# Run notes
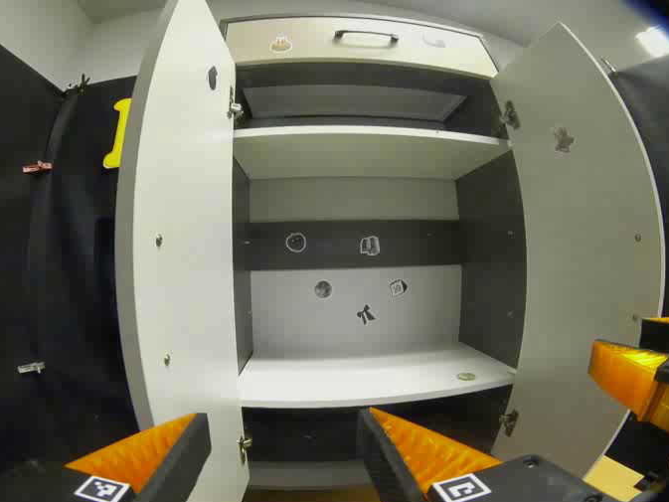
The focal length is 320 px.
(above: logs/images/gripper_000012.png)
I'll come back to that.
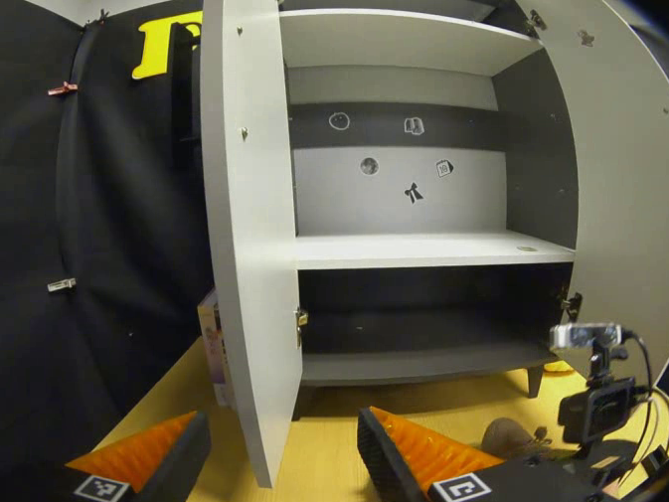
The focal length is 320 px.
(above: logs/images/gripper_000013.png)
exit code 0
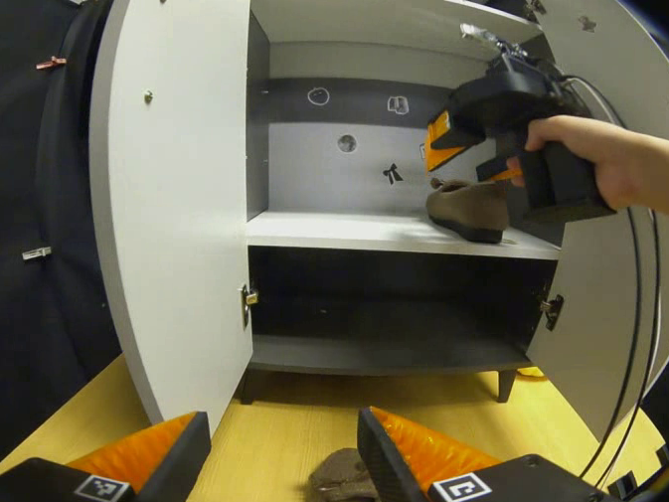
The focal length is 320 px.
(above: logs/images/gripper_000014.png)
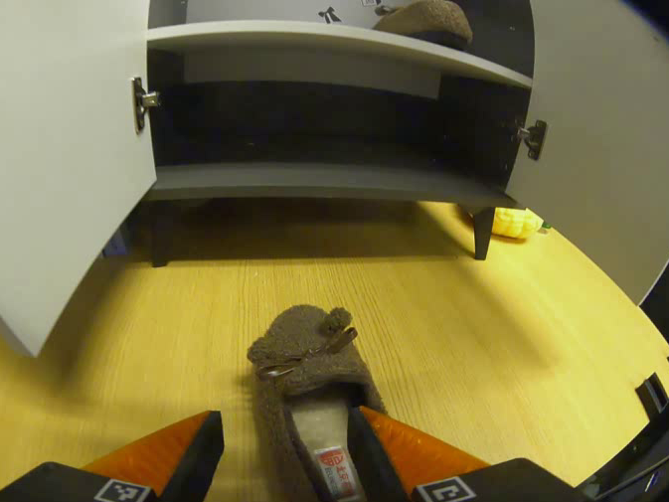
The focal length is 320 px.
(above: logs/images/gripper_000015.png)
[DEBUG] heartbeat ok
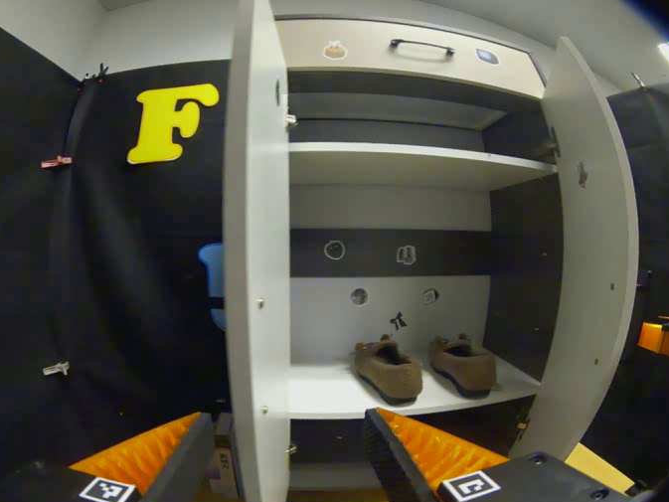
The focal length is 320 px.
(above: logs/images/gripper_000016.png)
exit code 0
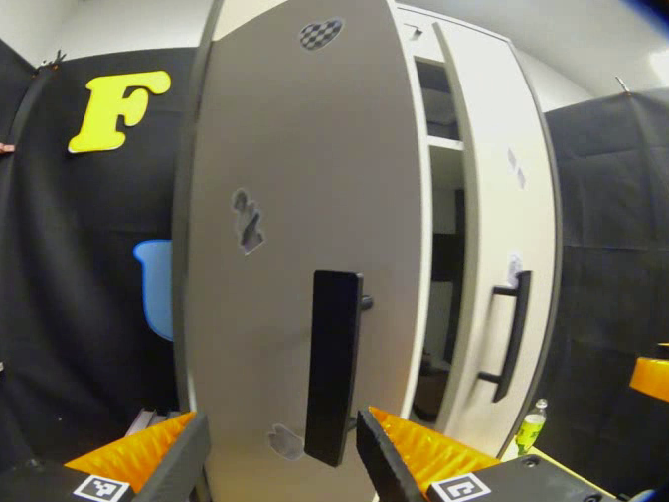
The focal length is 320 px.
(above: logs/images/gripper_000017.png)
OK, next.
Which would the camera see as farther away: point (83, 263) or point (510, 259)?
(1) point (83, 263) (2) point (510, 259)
(1)
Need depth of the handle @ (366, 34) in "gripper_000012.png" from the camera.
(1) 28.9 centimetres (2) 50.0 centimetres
(2)
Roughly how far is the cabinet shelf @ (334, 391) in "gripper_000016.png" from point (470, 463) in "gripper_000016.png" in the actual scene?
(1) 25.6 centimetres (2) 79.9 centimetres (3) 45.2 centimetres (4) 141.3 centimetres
(3)
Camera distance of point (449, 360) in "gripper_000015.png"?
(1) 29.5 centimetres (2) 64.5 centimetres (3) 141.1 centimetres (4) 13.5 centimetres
(1)
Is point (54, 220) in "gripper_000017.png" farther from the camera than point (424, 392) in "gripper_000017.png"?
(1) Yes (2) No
(1)
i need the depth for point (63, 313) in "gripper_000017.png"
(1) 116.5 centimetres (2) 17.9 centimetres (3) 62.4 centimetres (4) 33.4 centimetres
(3)
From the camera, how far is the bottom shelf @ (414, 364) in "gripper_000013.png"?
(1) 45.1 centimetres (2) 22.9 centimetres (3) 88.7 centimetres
(1)
